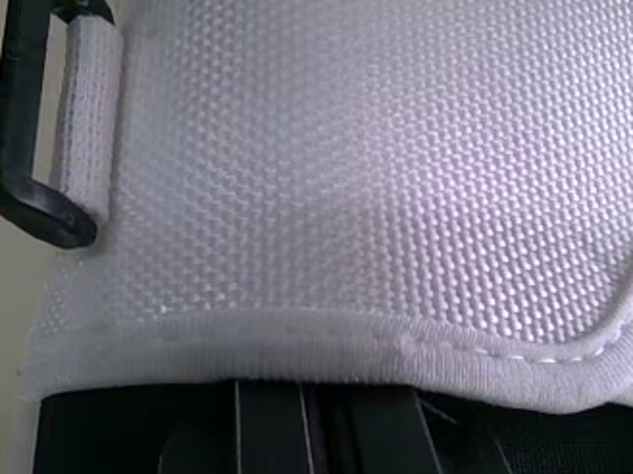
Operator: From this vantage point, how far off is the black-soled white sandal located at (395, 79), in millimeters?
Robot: 83 millimeters from the camera.
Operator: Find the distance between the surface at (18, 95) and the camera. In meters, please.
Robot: 0.072 meters or so.
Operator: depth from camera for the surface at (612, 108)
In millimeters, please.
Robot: That's 93 millimeters.
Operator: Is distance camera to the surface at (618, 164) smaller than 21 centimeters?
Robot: Yes
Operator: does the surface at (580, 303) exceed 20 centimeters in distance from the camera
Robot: No
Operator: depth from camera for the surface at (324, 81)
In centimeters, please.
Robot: I'd estimate 8.1 centimeters.
